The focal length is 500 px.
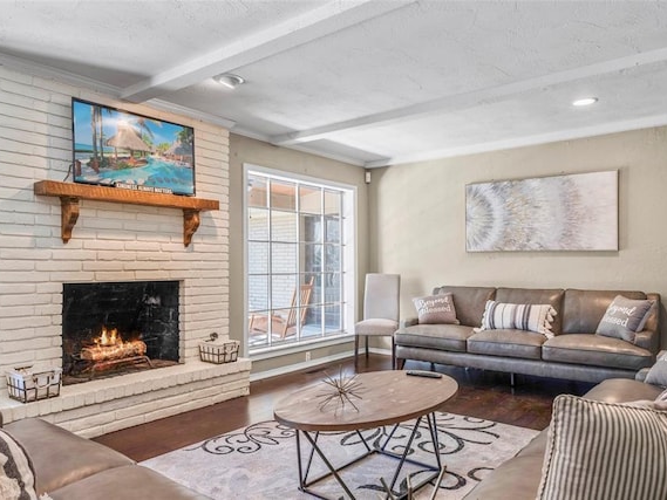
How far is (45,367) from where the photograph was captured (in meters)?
3.31

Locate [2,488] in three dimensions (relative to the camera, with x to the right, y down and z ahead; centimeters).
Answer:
(-77, 56, 116)

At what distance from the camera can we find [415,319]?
214 inches

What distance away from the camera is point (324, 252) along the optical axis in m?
6.17

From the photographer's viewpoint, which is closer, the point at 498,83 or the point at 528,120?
the point at 498,83

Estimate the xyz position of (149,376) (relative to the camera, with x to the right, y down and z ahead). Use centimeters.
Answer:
(-138, 95, 374)

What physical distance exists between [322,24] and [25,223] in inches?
89.5

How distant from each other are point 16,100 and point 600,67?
12.4 feet

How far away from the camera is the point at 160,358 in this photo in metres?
4.32

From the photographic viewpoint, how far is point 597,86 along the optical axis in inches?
149

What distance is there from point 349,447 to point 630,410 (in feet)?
7.33

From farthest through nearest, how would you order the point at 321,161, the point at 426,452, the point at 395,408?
1. the point at 321,161
2. the point at 426,452
3. the point at 395,408

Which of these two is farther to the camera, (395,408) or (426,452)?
(426,452)

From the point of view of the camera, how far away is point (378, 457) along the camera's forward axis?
9.63ft

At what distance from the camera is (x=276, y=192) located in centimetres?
550

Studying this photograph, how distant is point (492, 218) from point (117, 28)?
4136mm

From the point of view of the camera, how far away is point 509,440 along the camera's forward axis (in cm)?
324

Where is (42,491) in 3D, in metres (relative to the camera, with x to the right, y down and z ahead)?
(-0.96, 0.80, 1.65)

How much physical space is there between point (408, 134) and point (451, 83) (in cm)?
152

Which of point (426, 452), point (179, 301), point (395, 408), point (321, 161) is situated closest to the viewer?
point (395, 408)

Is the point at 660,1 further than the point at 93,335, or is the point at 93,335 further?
the point at 93,335

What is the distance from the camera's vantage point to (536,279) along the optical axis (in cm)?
530

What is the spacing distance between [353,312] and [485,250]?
180 centimetres
